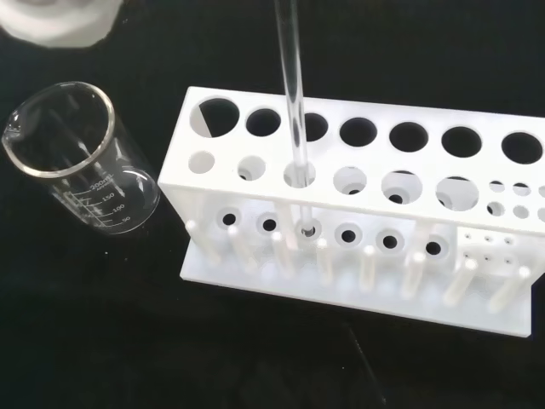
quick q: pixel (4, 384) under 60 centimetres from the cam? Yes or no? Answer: Yes
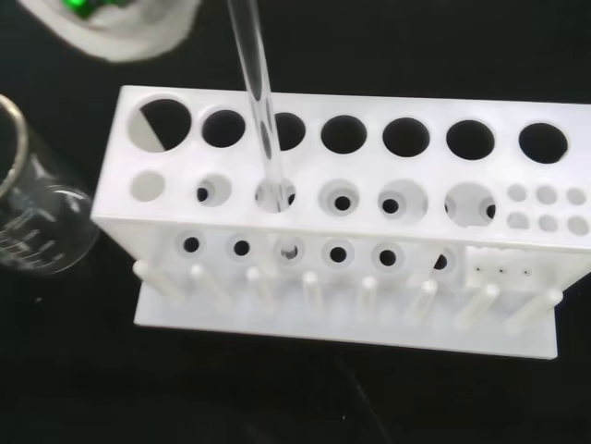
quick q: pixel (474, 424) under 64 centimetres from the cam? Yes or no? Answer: Yes
